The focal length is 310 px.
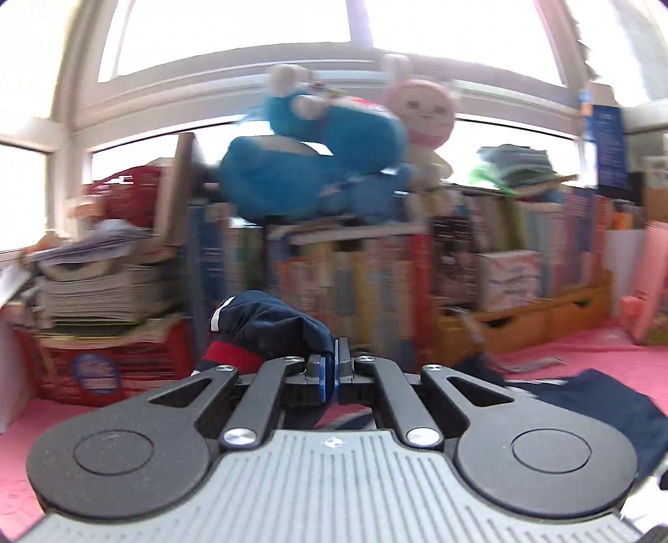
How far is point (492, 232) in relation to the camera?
0.52 metres

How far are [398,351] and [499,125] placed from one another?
572mm

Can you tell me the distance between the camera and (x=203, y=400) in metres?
0.07

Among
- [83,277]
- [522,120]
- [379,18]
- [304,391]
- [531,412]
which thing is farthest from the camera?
[522,120]

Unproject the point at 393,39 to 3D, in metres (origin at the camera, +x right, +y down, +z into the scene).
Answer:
(0.131, -0.508, 0.541)

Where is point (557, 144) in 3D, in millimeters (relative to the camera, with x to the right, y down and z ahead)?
(616, -348, 648)

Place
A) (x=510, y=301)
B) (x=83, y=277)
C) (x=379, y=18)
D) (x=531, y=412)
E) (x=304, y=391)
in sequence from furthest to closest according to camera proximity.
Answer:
(x=379, y=18), (x=510, y=301), (x=83, y=277), (x=304, y=391), (x=531, y=412)

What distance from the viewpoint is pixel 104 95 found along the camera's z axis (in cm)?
45.8

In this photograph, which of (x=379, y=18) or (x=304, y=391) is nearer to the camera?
(x=304, y=391)

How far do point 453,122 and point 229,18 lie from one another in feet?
1.75

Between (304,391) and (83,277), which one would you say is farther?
(83,277)

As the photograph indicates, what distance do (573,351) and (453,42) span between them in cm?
71.1

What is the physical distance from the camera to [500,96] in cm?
59.3

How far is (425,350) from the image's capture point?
469 mm

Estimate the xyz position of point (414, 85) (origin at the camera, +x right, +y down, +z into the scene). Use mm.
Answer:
(146, -336, 483)

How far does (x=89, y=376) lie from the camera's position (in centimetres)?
35.3

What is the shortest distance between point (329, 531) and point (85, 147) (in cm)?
80.8

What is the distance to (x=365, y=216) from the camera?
1.471 feet

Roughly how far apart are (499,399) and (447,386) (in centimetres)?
1.6

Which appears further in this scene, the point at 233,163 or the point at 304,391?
the point at 233,163

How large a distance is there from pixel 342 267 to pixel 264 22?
0.55m

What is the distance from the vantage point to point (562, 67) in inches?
23.40

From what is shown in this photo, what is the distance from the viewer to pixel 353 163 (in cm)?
44.8
